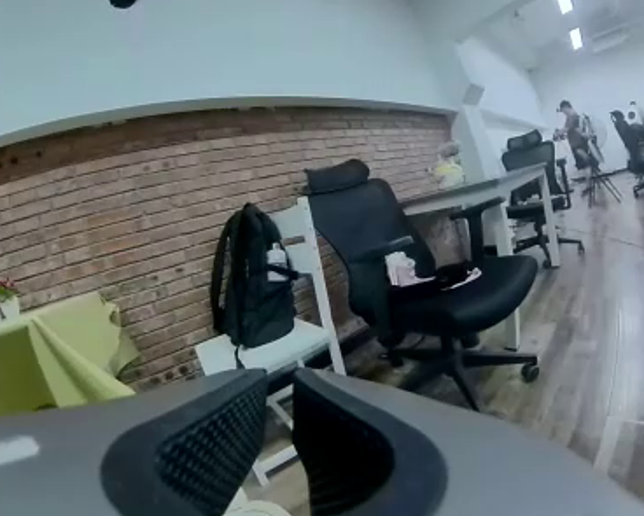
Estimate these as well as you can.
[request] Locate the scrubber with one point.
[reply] This photo doesn't show any scrubber.
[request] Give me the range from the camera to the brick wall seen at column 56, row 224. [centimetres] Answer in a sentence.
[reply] In camera coordinates, the brick wall seen at column 56, row 224 has a depth of 72 cm.
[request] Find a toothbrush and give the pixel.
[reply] I can't find the toothbrush in this picture.
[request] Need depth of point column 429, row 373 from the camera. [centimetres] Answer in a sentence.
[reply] Point column 429, row 373 sits 94 cm from the camera.
